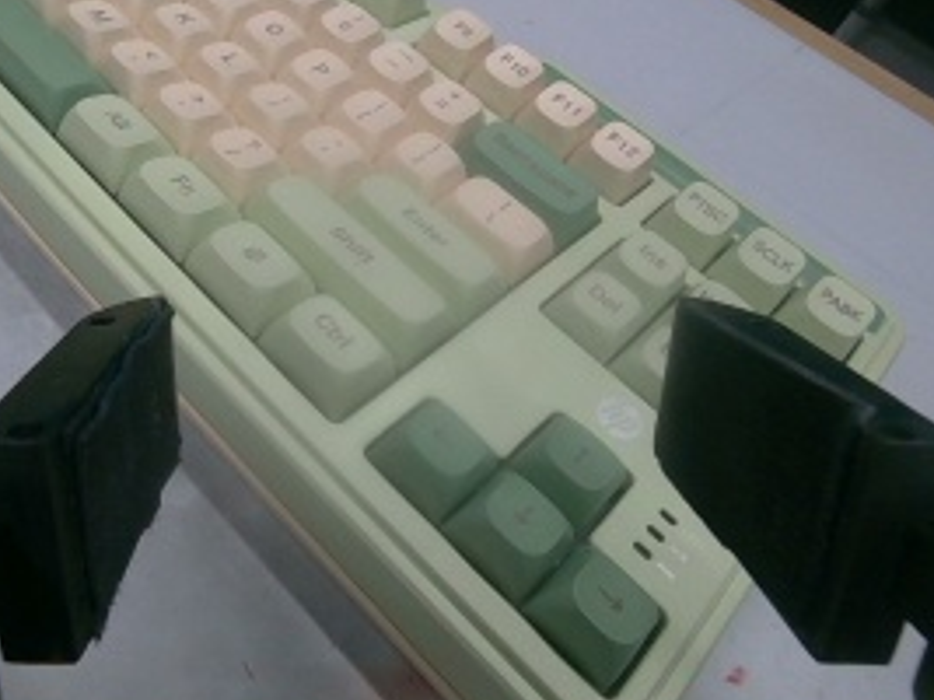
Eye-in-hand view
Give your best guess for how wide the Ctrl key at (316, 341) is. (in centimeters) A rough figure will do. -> 2 cm
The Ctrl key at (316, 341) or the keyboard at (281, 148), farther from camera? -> The keyboard
